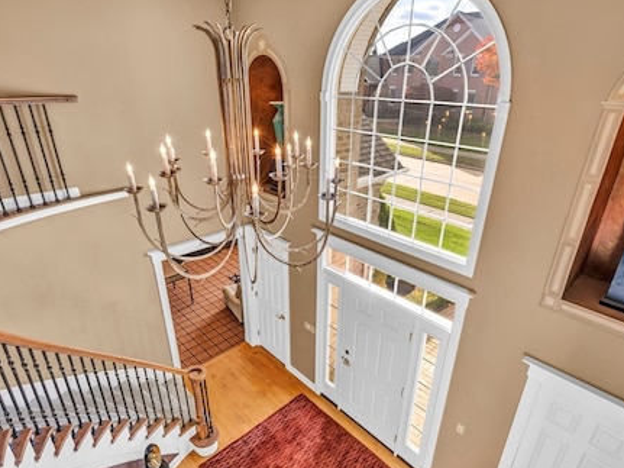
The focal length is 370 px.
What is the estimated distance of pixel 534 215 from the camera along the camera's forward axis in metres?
2.55

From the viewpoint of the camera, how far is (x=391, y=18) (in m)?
3.17

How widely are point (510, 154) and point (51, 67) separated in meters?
4.01

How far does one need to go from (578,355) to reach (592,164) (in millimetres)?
1348

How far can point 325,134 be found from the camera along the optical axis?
370 cm

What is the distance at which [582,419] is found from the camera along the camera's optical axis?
2615mm

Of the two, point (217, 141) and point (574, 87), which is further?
point (217, 141)

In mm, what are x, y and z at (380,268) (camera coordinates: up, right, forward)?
(-354, 683, 3632)

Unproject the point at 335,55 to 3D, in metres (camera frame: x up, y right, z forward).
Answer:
(1.63, 0.22, 3.45)

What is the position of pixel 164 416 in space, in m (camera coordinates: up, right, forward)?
(-2.11, -1.69, 4.20)

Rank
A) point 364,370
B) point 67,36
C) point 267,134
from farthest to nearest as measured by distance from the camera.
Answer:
point 267,134
point 364,370
point 67,36

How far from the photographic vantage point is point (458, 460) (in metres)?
3.48

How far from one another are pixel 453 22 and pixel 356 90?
3.32 ft

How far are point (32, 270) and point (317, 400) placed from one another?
3.61 meters

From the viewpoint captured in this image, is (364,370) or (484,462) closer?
(484,462)

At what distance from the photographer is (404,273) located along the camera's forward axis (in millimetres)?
3411

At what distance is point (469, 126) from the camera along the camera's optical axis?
9.42 ft

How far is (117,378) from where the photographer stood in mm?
4261

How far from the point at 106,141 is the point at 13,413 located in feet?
9.31

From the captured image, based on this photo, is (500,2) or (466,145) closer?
(500,2)

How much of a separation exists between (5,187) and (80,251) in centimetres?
87

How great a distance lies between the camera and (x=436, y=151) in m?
3.13

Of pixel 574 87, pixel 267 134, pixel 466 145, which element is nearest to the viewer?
pixel 574 87
